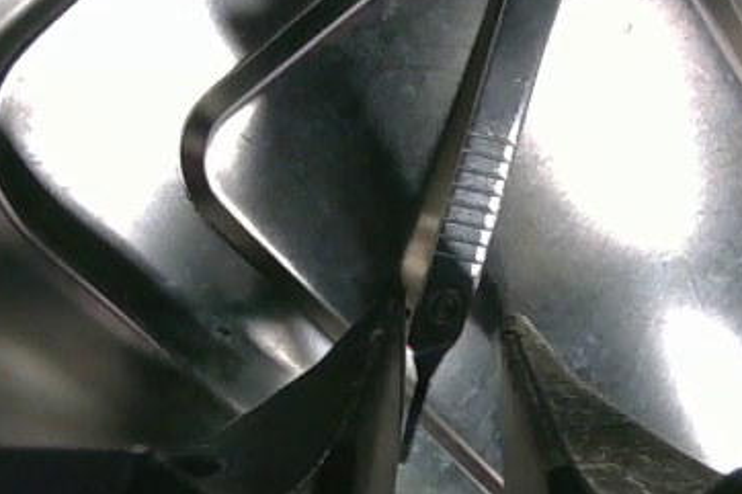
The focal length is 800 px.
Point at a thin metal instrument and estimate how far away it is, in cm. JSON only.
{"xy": [445, 257], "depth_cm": 13.8}
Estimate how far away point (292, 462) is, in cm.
7.6
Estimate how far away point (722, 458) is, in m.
0.181
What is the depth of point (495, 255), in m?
0.152
